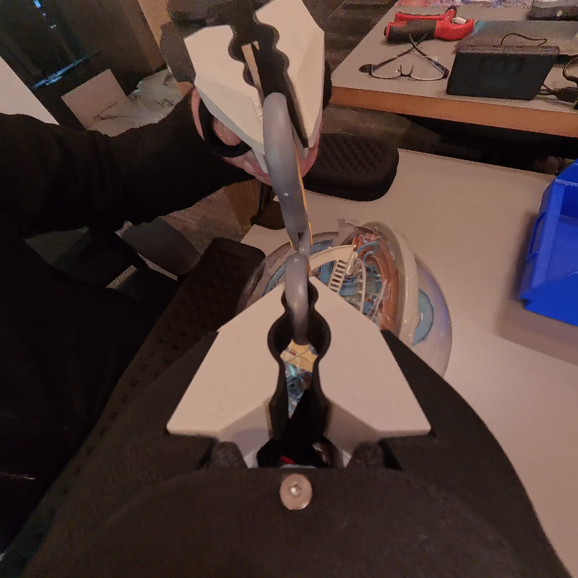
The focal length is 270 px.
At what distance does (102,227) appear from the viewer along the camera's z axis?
0.425 m

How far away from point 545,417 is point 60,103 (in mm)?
2999

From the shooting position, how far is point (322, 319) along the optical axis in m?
0.099

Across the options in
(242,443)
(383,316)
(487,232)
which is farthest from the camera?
(487,232)

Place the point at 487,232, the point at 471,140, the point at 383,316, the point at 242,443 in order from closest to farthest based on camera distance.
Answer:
the point at 242,443 → the point at 383,316 → the point at 487,232 → the point at 471,140

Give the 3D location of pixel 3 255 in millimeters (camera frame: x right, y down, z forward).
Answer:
(-297, -34, 304)

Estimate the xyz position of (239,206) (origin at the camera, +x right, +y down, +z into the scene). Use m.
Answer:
(-0.144, -0.245, 0.853)

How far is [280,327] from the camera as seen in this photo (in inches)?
3.92

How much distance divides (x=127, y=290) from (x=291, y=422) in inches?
27.44

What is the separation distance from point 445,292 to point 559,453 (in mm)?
212

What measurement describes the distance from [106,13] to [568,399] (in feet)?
11.145

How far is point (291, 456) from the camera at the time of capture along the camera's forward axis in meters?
0.298

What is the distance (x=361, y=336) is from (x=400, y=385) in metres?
0.021

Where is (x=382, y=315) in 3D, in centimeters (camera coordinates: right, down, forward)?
(5.7, 1.7, 16.0)

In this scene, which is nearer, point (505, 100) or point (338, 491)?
point (338, 491)

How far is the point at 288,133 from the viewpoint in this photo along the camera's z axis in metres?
0.109

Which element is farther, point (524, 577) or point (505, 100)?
point (505, 100)

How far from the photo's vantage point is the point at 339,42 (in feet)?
8.882

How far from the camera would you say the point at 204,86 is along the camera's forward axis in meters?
0.133

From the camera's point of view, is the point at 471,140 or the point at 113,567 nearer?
the point at 113,567

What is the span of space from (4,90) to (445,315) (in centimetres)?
186.7

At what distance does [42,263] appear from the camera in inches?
13.85

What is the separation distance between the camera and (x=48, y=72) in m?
2.160
